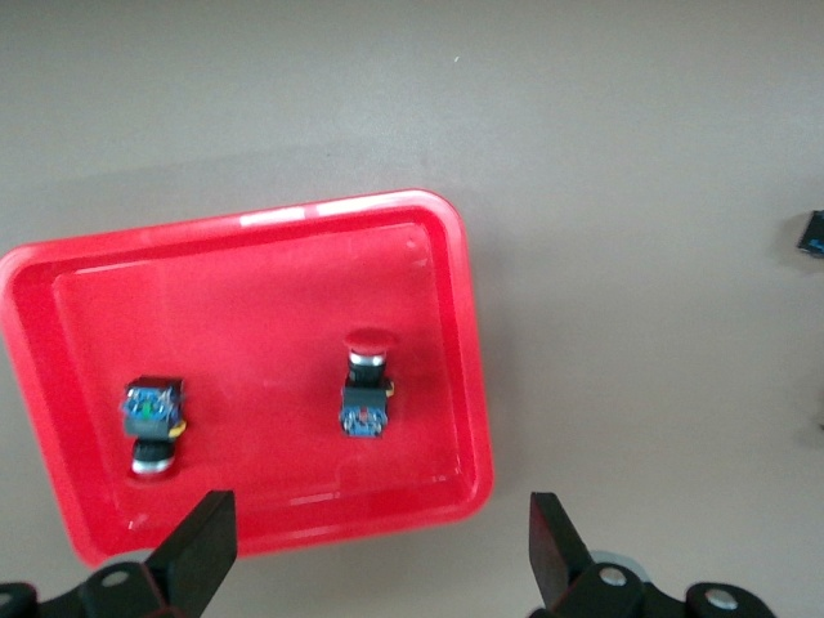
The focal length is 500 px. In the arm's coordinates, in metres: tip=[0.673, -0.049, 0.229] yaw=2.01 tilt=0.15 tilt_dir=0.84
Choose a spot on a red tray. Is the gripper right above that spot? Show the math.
Red tray: at (241, 305)
Going straight down, the gripper lands at: (385, 328)
Offset right in the image ≈ -0.110 m
Offset up in the image ≈ 0.022 m
Image right, in the arm's axes = (cos(yaw), sin(yaw)) = (cos(2.01), sin(2.01)) = (-0.425, 0.905)
Image up, in the arm's axes = (-sin(yaw), cos(yaw)) = (-0.905, -0.425)
Move = offset right × image right + offset up × image up = -0.110 × (-0.425, 0.905) + 0.022 × (-0.905, -0.425) = (0.027, -0.109) m
Goal = tip + move = (0.673, -0.049) + (0.027, -0.109) = (0.700, -0.158) m
Distance to move = √(0.027² + (-0.109)²) = 0.112 m
Lined up (within 0.02 m)? 0.112 ≥ 0.02, so no
